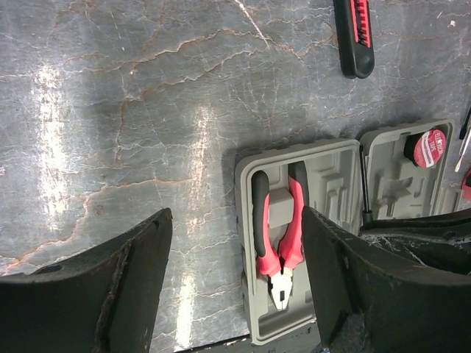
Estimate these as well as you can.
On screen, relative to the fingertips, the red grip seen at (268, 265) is lower.
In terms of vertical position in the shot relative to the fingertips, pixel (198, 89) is further up.
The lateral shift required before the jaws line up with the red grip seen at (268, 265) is 3 centimeters to the right.
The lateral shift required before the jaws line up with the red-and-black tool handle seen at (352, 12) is 9 centimeters to the right.
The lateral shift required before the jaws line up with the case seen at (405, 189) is 19 centimeters to the right.
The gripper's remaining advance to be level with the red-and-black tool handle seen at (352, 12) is 16 centimeters.
